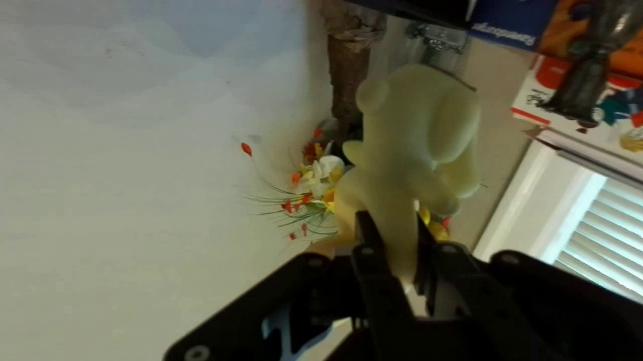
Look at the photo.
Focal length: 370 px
3D dist point column 55, row 49 to point column 177, row 155: 19.3 cm
measured depth of point column 55, row 49: 40.0 cm
est. distance point column 255, row 110 to point column 116, row 104: 19.5 cm
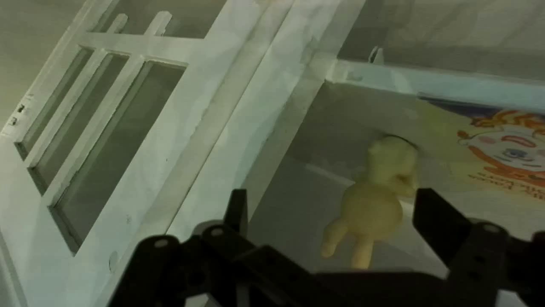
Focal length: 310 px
3D dist point column 92, row 186 to point column 121, row 189: 9.9 cm
measured depth of point column 460, row 114: 19.0 cm
est. distance point column 516, row 154 to point column 121, row 205: 27.6 cm
